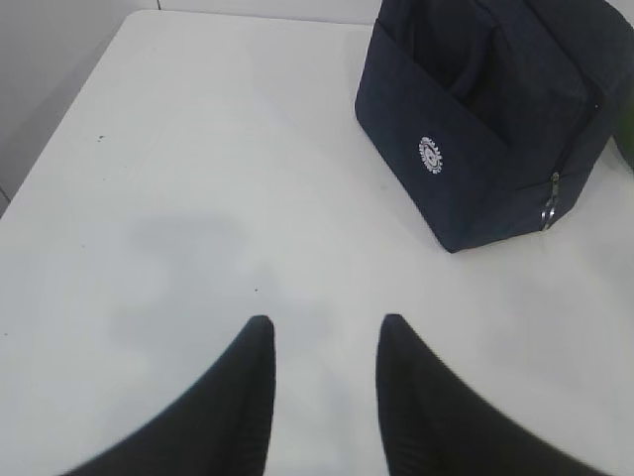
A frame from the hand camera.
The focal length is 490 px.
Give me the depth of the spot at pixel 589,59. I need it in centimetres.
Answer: About 27.9 centimetres
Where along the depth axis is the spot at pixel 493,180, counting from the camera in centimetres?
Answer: About 31.3 centimetres
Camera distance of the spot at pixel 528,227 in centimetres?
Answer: About 36.7 centimetres
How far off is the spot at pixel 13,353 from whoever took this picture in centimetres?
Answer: About 29.0 centimetres
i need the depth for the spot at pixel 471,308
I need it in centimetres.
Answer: About 33.7 centimetres
